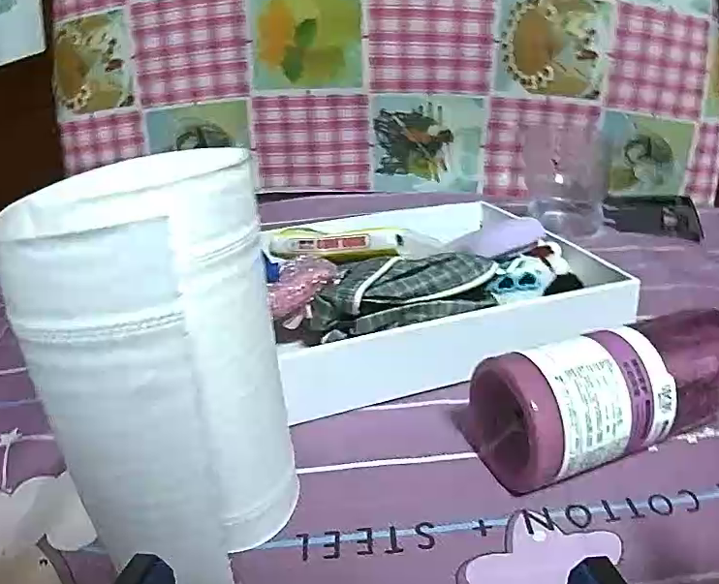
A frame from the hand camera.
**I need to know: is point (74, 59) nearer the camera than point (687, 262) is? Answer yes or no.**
no

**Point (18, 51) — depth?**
24.3 in

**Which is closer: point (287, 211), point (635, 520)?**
point (635, 520)

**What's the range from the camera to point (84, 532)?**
8.5 in

